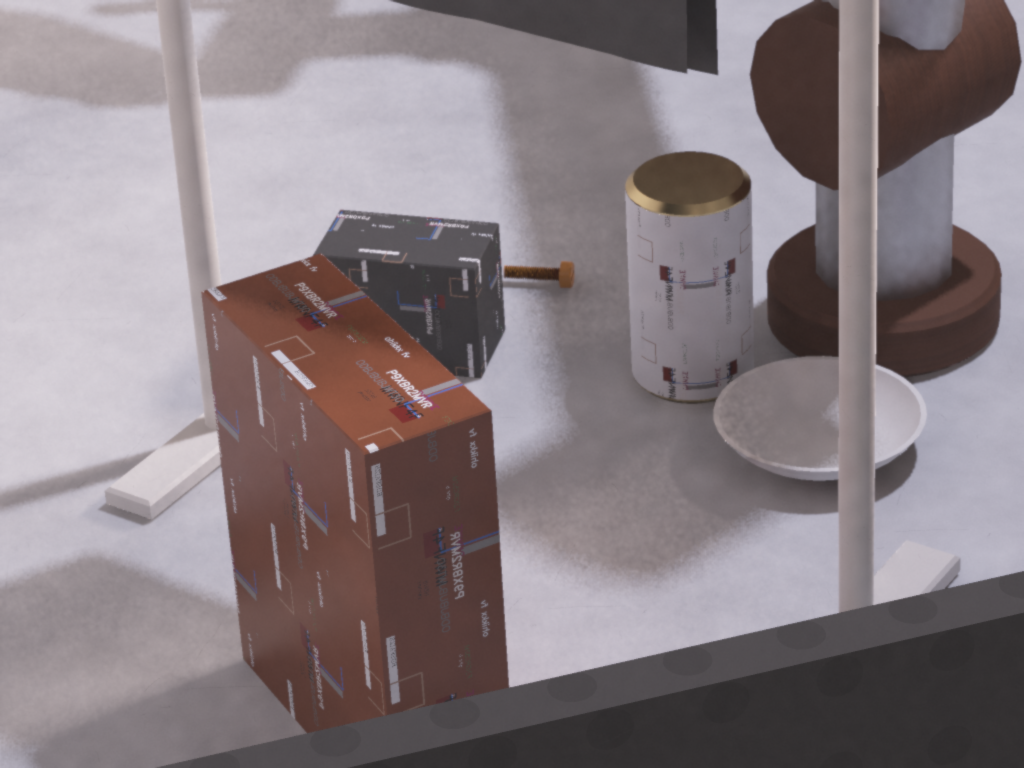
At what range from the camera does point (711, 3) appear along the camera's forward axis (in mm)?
1511

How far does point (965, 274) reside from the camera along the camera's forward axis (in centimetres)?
185.8

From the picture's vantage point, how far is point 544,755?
1.016 metres

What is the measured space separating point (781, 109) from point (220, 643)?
41.5 cm

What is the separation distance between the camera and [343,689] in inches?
60.43

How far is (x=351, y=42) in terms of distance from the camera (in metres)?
2.212

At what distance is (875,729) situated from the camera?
1.050m

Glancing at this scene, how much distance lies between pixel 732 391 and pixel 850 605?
0.215m

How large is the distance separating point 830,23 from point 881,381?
194 mm

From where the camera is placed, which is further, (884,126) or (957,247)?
(957,247)

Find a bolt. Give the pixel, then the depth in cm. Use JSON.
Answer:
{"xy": [543, 273], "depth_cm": 193.2}

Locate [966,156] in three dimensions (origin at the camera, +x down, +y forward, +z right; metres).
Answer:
(-0.136, 2.042, 0.272)

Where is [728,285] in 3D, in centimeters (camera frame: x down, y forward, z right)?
(-5.2, 178.9, 11.3)

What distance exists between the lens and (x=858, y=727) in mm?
1047

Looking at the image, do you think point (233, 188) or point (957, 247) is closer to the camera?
point (957, 247)

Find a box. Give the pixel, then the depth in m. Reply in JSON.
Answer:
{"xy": [427, 280], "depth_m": 1.832}

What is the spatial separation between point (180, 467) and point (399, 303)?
6.18 inches

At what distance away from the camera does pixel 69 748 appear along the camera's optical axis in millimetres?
1601

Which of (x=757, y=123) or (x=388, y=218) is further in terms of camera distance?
(x=757, y=123)
